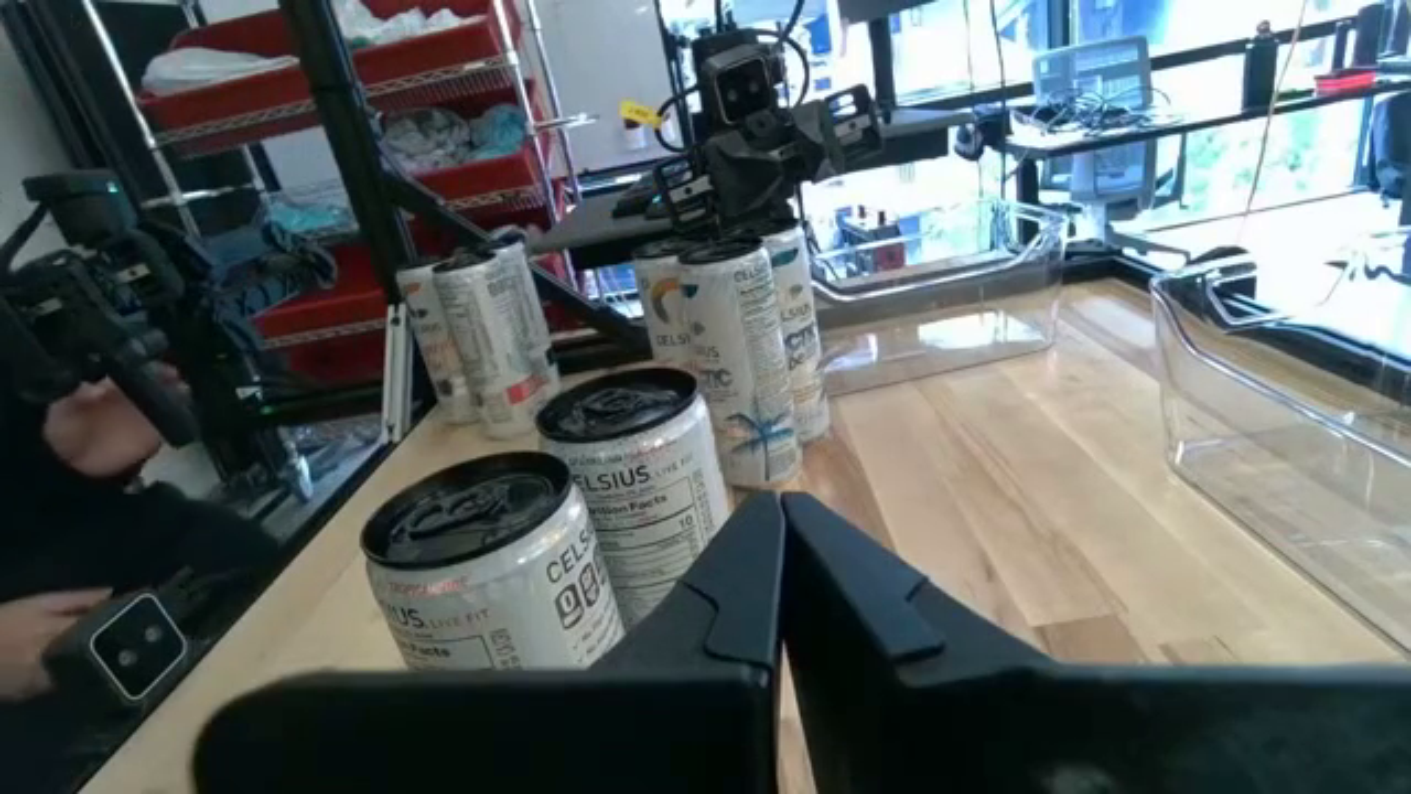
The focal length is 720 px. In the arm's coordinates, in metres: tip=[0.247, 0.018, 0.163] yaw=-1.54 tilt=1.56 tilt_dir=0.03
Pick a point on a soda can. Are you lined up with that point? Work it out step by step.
Soda can: pixel (658, 254)
Spot straight below the gripper: below the picture
Offset right in the picture ≈ -0.050 m
Offset up in the picture ≈ 0.355 m
Picture right, in the arm's axes = (cos(yaw), sin(yaw)) = (cos(-1.54), sin(-1.54)) = (0.031, -1.000)
Picture up, in the arm's axes = (-sin(yaw), cos(yaw)) = (1.000, 0.031)
Move = offset right × picture right + offset up × picture up = -0.050 × (0.031, -1.000) + 0.355 × (1.000, 0.031) = (0.353, 0.061) m
New position = tip + move = (0.247, 0.018) + (0.353, 0.061) = (0.600, 0.079) m
Distance to move = √(0.353² + 0.061²) = 0.358 m
Lined up (within 0.02 m)? 0.358 ≥ 0.02, so no
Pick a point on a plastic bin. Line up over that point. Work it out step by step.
Plastic bin: pixel (1306, 477)
Spot straight below the gripper: below the picture
Offset right in the picture ≈ 0.277 m
Offset up in the picture ≈ 0.240 m
Picture right, in the arm's axes = (cos(yaw), sin(yaw)) = (cos(-1.54), sin(-1.54)) = (0.031, -1.000)
Picture up, in the arm's axes = (-sin(yaw), cos(yaw)) = (1.000, 0.031)
Move = offset right × picture right + offset up × picture up = 0.277 × (0.031, -1.000) + 0.240 × (1.000, 0.031) = (0.249, -0.270) m
New position = tip + move = (0.247, 0.018) + (0.249, -0.270) = (0.496, -0.252) m
Distance to move = √(0.249² + (-0.270)²) = 0.367 m
Lined up before moving (within 0.02 m)? 0.367 ≥ 0.02, so no
